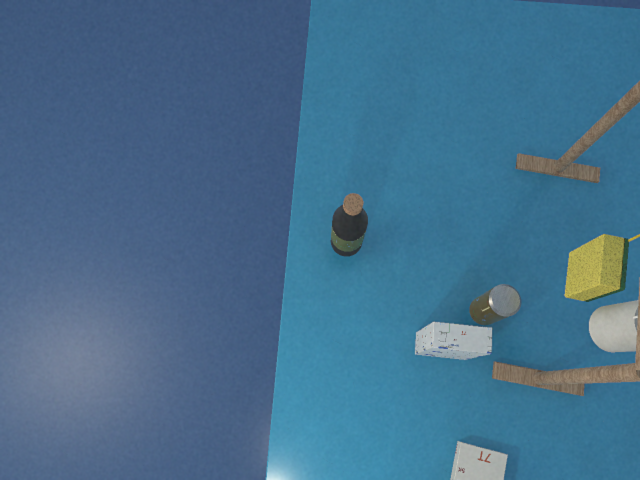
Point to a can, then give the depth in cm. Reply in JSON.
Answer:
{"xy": [495, 304], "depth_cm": 93.5}

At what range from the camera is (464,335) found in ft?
2.92

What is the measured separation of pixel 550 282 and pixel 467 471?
0.38 meters

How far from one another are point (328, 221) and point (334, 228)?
0.483 ft

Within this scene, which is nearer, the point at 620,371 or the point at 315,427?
the point at 620,371

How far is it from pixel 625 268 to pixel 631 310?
6.2 centimetres

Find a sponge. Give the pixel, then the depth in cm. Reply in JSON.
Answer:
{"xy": [597, 268], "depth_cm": 79.1}

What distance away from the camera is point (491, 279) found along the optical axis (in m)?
1.08

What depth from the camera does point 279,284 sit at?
1.70 meters

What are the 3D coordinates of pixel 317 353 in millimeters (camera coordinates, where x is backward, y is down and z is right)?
(-1047, 205, -5)

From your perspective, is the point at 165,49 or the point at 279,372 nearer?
the point at 279,372

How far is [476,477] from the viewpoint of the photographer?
970mm

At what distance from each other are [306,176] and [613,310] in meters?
0.59

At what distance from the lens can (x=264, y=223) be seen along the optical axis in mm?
1743

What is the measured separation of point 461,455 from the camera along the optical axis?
3.210 ft

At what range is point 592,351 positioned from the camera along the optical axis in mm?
1049

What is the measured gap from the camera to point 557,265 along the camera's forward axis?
108.9 cm

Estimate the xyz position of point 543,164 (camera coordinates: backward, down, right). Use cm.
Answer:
(-112.8, -14.7, 43.5)

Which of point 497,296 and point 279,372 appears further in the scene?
point 279,372
